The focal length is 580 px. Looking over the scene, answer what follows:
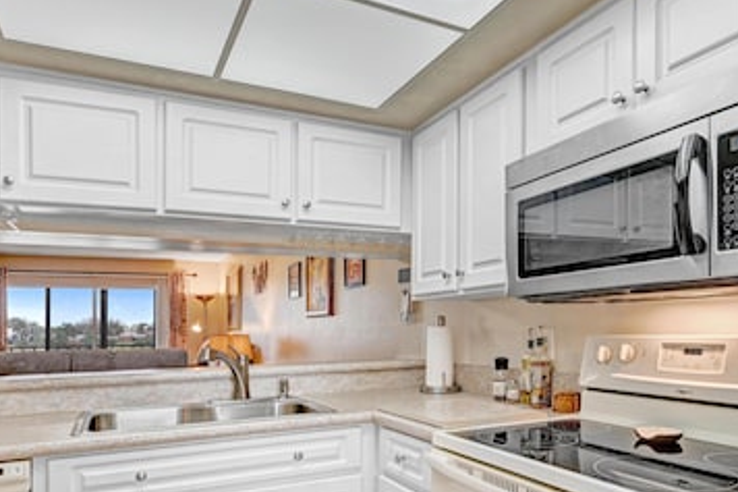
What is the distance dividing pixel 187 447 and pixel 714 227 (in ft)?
5.10

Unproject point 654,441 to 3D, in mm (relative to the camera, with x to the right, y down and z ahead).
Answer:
(725, 497, 1396)

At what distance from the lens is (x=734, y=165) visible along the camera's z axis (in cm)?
114

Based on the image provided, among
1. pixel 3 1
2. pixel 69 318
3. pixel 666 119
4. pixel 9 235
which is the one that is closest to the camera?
pixel 666 119

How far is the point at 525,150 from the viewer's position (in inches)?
73.7

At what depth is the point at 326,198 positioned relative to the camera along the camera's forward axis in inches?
94.9

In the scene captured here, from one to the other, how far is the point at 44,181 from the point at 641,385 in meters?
1.98

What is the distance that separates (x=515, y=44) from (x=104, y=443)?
1724 millimetres

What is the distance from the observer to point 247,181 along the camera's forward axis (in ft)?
7.43

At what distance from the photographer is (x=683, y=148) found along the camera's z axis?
122 centimetres

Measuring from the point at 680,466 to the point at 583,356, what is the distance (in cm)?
65

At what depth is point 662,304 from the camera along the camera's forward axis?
1.69 meters

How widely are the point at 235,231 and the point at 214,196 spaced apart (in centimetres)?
21

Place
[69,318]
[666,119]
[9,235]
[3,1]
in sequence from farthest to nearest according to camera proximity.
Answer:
[69,318] > [9,235] > [3,1] > [666,119]

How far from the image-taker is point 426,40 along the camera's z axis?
1800mm

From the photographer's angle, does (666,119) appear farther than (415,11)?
No

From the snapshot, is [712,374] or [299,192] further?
[299,192]

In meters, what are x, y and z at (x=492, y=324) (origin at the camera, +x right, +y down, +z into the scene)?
(0.53, 0.35, 2.44)

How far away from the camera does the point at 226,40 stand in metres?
1.82

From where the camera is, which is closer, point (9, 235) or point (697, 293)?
point (697, 293)

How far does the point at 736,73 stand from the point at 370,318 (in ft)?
7.93

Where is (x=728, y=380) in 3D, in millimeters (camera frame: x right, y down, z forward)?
(912, 344, 1407)

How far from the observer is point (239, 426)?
6.00 ft
